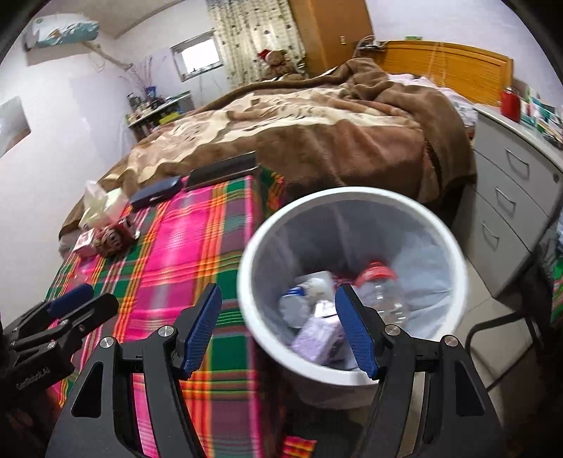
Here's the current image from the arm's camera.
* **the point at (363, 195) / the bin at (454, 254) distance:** 14.2 cm
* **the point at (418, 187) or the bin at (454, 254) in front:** The bin at (454, 254)
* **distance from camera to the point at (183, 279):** 24.5 cm
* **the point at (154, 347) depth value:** 6.1 cm
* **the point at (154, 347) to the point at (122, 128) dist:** 262.0 cm
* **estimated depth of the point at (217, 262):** 25.3 cm
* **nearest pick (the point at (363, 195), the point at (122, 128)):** The point at (363, 195)
